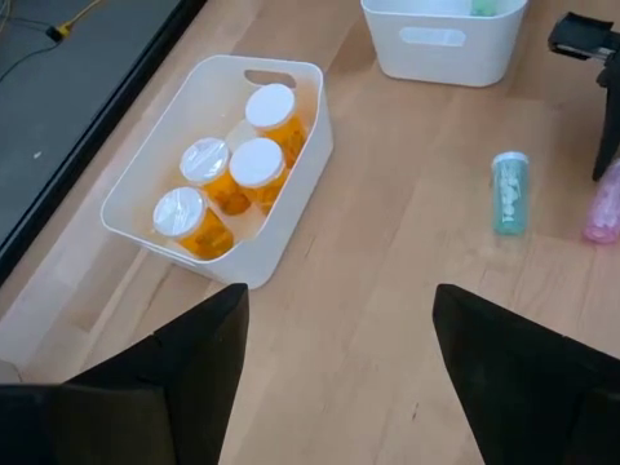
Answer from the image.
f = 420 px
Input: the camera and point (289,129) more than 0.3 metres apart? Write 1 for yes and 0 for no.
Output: 1
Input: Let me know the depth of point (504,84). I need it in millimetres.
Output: Point (504,84) sits about 405 millimetres away.
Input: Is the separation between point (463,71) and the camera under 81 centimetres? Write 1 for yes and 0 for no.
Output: 1
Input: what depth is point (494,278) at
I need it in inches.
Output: The camera is 12.8 inches from point (494,278).
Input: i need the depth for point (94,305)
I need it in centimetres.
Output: Looks like 40.8 centimetres.
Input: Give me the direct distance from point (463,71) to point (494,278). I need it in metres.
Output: It's about 0.201 metres.
